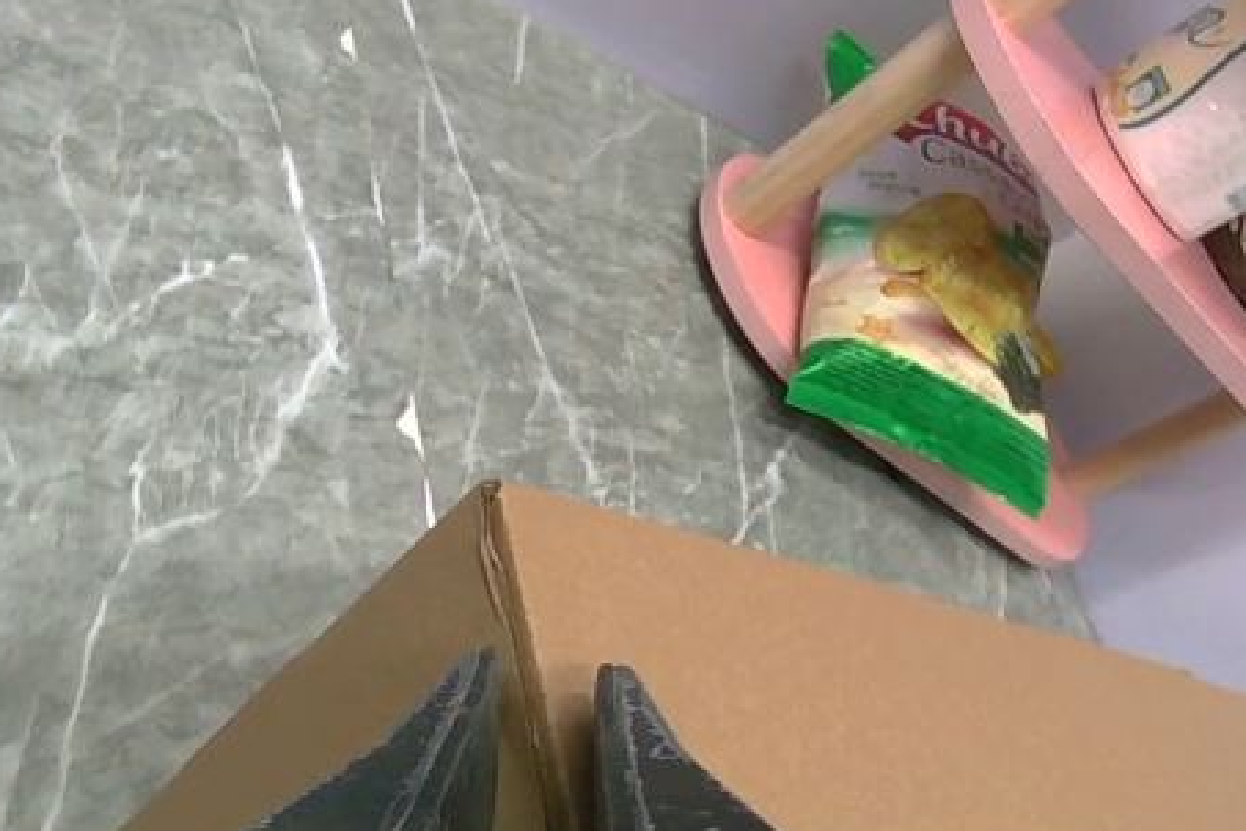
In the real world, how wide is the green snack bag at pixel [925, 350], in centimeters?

12.3 cm.

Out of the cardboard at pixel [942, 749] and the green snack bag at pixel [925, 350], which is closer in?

The cardboard.

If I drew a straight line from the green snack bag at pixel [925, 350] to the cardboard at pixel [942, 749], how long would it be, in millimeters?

393 mm.

